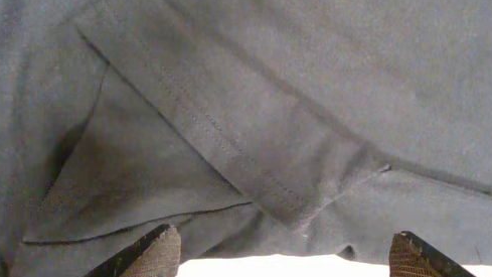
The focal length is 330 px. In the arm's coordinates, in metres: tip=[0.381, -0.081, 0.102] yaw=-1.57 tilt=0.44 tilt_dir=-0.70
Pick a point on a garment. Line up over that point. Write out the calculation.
Garment: pixel (299, 101)
Spot straight below the gripper: (234, 160)
Error right in the picture ~ 0.041 m
Error up in the picture ~ 0.036 m
Picture right, in the arm's axes = (cos(yaw), sin(yaw)) = (cos(-1.57), sin(-1.57)) = (0.001, -1.000)
Picture up, in the arm's axes = (-sin(yaw), cos(yaw)) = (1.000, 0.001)
Move = error right * picture right + error up * picture up = 0.041 * (0.001, -1.000) + 0.036 * (1.000, 0.001) = (0.036, -0.041) m
Goal = tip + move = (0.381, -0.081) + (0.036, -0.041) = (0.417, -0.122) m
Length of the move = sqrt(0.036**2 + (-0.041)**2) = 0.055 m
Lined up already (within 0.02 m)? 0.055 >= 0.02, so no
